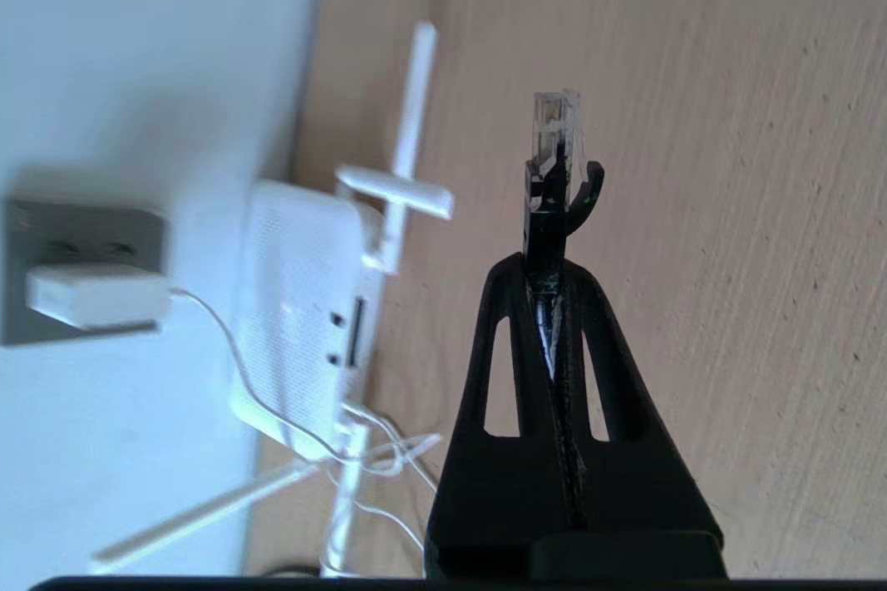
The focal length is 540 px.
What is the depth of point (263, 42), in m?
0.39
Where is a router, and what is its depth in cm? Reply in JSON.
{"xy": [288, 349], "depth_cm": 40.6}
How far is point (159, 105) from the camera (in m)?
0.35
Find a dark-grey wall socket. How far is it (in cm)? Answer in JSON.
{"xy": [86, 233], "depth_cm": 32.3}
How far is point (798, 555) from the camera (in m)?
0.29
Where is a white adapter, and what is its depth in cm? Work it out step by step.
Pixel: (98, 296)
Opposite edges: (99, 263), (101, 329)
Apparent span = sqrt((101 - 99)^2 + (329 - 263)^2) = 66 px
Real span: about 3.9 cm
Depth = focal length * real span / apparent span = 540 * 3.9 / 66 = 31.9 cm
